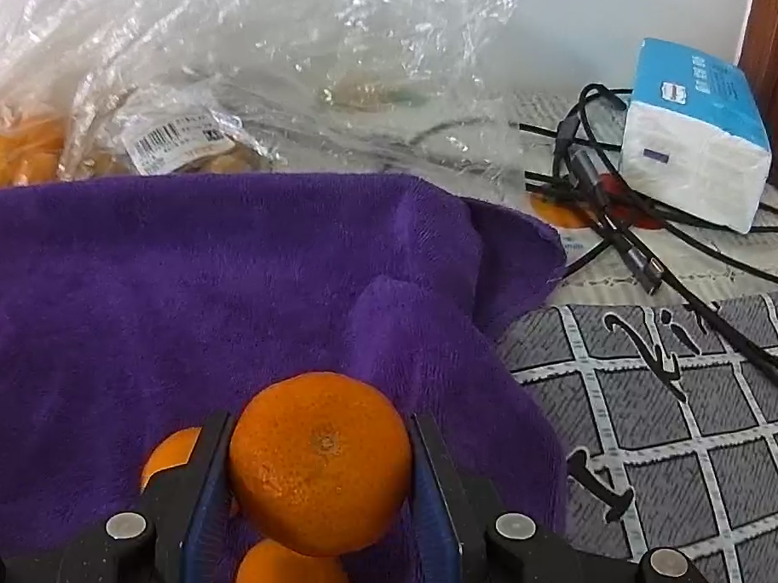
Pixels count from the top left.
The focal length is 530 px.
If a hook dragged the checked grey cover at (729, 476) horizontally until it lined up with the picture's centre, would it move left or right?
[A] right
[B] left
B
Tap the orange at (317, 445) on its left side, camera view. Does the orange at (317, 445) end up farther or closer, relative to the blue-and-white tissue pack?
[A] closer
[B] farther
A
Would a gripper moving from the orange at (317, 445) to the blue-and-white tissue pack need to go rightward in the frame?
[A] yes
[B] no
A
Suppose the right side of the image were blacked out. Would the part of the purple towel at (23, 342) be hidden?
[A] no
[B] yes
A
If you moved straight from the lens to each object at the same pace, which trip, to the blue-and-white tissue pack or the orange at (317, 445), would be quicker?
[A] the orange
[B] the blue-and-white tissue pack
A
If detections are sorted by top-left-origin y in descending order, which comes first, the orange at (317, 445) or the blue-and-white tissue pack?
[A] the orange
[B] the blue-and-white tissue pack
A
